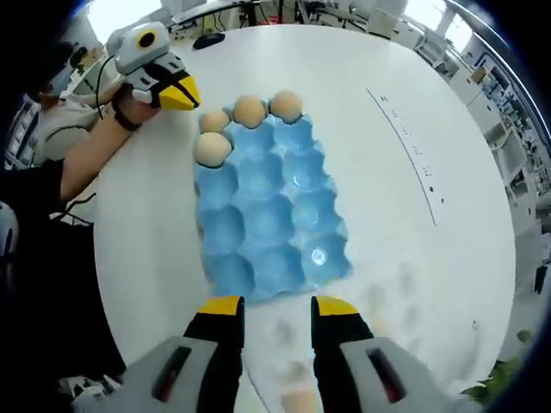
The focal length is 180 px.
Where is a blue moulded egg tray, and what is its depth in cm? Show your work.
Location: (274, 231)
Opposite edges: (198, 221), (336, 193)
Apparent size = sqrt((336 - 198)^2 + (221 - 193)^2) = 141 px
Actual size ≈ 14.7 cm
Depth = focal length * actual size / apparent size = 180 * 14.7 / 141 = 18.8 cm
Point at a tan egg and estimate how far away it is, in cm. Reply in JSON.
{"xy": [250, 111], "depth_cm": 19.7}
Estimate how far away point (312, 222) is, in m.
0.184
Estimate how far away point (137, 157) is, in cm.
23.2
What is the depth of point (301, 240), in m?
0.170
